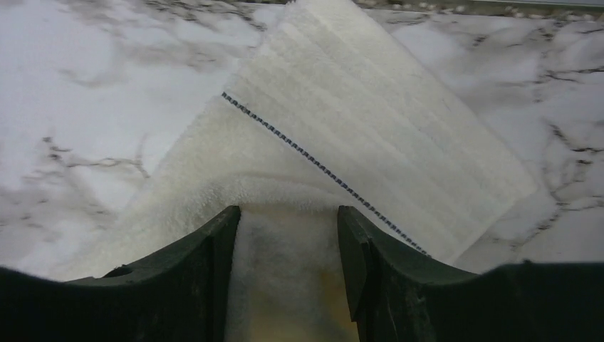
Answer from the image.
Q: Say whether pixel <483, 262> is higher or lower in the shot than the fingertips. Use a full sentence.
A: Pixel <483, 262> is lower in the shot.
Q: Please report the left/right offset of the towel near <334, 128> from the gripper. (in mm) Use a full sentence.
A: The left/right gap between the gripper fingers and the towel near <334, 128> measures 23 mm to the right.
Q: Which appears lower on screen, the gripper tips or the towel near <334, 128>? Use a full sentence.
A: The gripper tips are lower in the frame.
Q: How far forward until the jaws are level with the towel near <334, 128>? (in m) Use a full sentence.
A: The forward offset of the towel near <334, 128> from the gripper's fingertips along the gripper's axis is 0.040 m.
